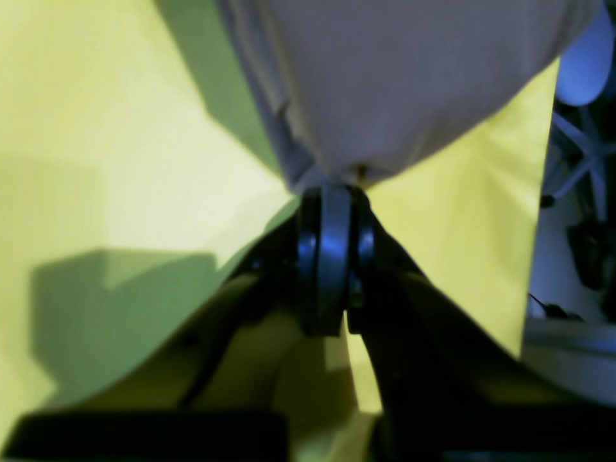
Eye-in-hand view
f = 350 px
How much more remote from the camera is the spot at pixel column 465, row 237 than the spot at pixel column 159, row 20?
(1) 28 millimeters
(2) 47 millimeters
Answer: 2
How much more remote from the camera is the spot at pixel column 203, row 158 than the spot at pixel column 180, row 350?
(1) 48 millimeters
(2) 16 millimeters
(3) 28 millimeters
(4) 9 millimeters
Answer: 1
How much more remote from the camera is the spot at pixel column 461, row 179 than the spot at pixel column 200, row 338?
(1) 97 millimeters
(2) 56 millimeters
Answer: 1
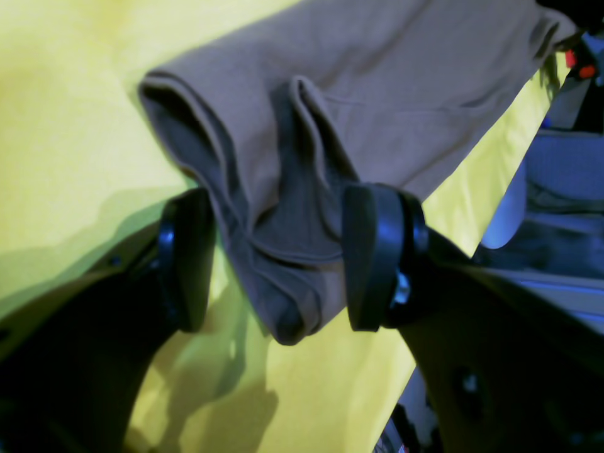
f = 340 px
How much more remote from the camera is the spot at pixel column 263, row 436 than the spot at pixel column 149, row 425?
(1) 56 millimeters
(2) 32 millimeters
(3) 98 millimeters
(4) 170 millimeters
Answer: 2
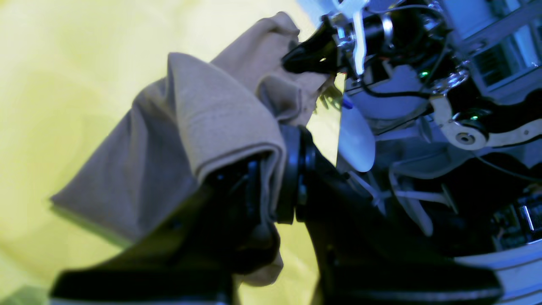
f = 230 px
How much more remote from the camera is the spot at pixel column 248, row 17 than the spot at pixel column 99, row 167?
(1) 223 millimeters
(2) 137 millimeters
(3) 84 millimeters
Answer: 1
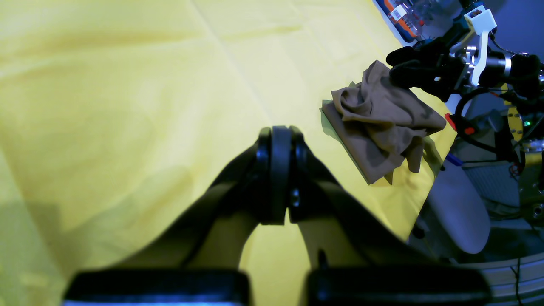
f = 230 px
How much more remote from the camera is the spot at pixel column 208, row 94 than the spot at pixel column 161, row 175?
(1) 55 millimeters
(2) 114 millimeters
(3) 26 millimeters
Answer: 1
